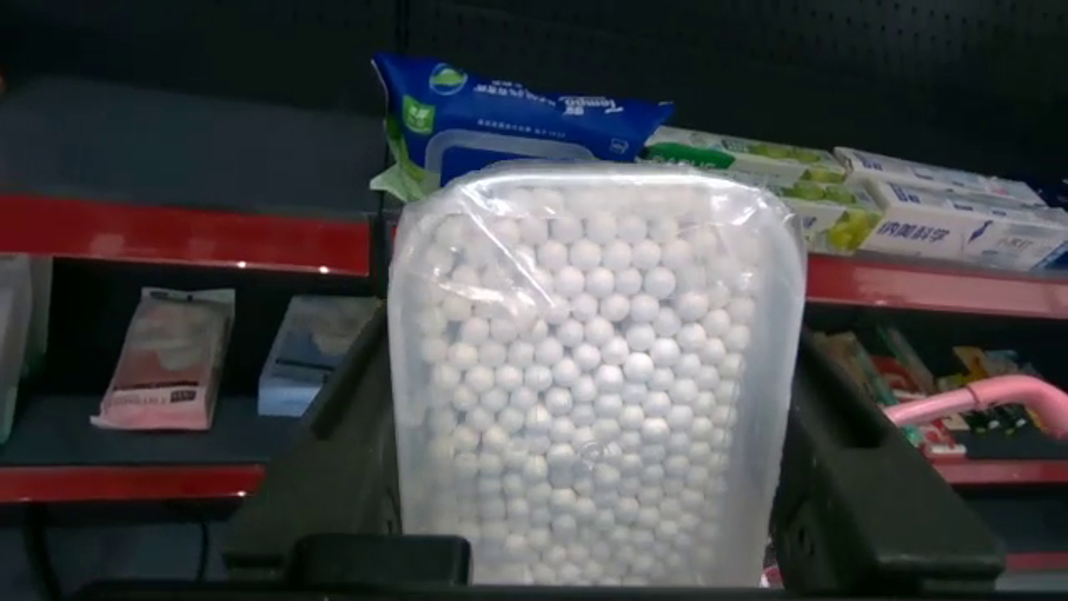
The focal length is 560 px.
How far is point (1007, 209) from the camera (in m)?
0.513
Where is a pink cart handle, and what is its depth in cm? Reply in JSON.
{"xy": [988, 393], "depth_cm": 49.6}
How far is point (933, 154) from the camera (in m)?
0.736
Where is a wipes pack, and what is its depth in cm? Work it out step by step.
Location: (469, 122)
Endpoints: (385, 125), (636, 153)
Span in the image = √((636 − 385)² + (153 − 125)²) = 253 px
True span ≈ 17.1 cm
Distance = focal length × true span ÷ span in the image = 560 × 17.1 ÷ 253 = 37.8 cm
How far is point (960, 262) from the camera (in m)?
0.529
